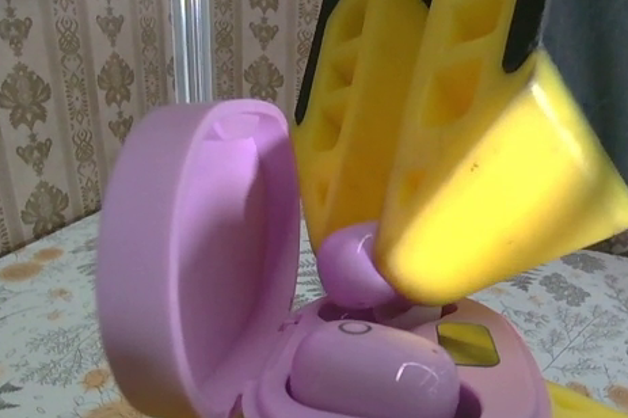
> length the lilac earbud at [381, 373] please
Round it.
Approx. 2 cm.
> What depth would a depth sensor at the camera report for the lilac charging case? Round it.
Approx. 7 cm.
